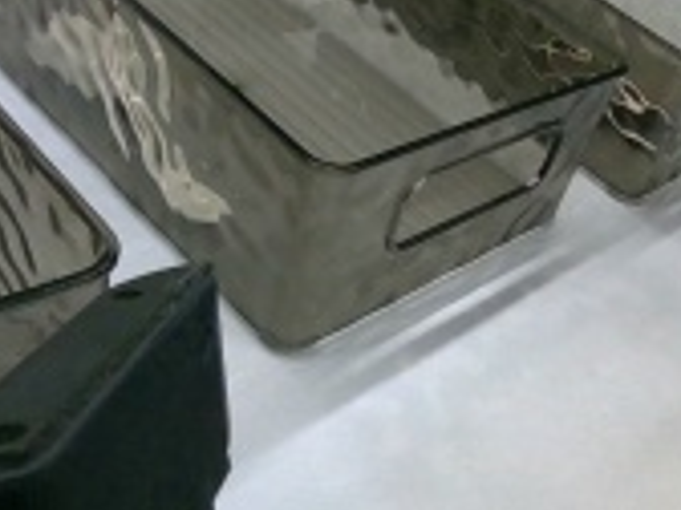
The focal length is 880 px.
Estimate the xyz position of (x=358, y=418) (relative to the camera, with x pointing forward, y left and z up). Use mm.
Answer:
(269, -7, -50)

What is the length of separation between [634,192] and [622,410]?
0.128 m

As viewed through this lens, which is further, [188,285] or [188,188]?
[188,188]

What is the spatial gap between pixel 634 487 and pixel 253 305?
0.133 metres

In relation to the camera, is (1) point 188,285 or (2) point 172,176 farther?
(2) point 172,176

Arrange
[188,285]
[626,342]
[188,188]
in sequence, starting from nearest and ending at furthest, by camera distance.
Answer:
[188,285], [188,188], [626,342]

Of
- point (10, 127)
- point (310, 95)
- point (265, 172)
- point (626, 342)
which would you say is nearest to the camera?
point (10, 127)

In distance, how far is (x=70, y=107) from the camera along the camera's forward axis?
1.078 ft

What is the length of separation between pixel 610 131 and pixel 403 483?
20.0 centimetres

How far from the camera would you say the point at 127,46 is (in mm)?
283

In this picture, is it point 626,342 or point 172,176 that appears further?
point 626,342

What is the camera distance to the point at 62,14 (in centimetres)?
30.7

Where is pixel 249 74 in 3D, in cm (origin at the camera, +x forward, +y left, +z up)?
(39.6, 3.8, 7.9)

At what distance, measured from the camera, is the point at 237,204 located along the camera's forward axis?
10.49 inches

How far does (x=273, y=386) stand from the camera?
0.273 m

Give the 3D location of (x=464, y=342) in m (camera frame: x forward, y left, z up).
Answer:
(0.300, -0.043, -0.030)

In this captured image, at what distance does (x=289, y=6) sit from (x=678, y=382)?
10.54 inches

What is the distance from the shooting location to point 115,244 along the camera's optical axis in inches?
7.76

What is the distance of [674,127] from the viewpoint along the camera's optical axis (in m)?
0.357

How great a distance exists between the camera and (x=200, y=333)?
92 millimetres

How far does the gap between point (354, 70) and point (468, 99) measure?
6.1 cm

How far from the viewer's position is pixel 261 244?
264mm

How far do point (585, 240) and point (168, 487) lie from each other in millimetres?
298
